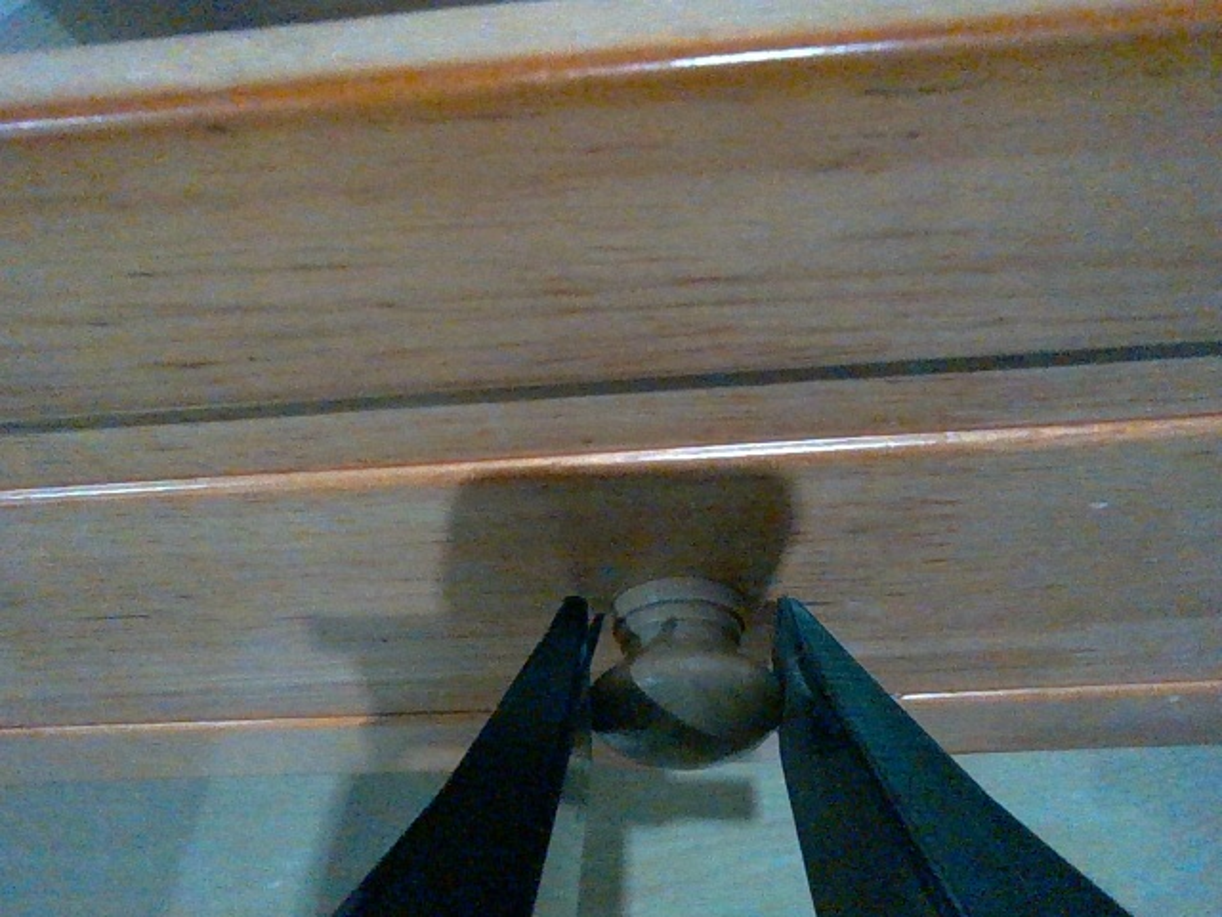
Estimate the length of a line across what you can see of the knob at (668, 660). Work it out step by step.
True size: about 2.2 cm
Edge pixels: (639, 585), (708, 763)
Apparent size = sqrt((708 - 639)^2 + (763 - 585)^2) = 191 px
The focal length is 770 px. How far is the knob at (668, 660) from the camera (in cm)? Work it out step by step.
Distance from the camera = focal length * true size / apparent size = 770 * 2.2 / 191 = 8.9 cm
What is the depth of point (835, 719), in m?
0.076
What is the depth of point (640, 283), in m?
0.062
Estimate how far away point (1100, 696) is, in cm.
13.2
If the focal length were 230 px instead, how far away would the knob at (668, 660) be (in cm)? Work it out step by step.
Distance from the camera = focal length * true size / apparent size = 230 * 2.2 / 191 = 2.6 cm
